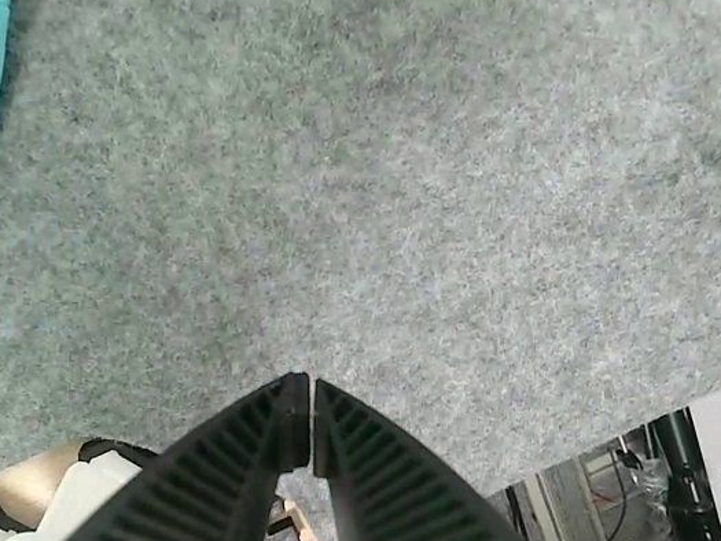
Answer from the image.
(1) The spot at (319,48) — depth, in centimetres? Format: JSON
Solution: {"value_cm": 21.6}
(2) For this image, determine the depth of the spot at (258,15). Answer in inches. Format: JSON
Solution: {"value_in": 8.3}
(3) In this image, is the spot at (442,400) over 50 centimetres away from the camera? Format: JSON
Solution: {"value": false}
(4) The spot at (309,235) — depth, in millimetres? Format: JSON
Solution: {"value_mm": 228}
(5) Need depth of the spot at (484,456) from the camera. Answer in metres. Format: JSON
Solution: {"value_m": 0.259}
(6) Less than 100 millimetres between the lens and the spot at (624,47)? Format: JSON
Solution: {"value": false}
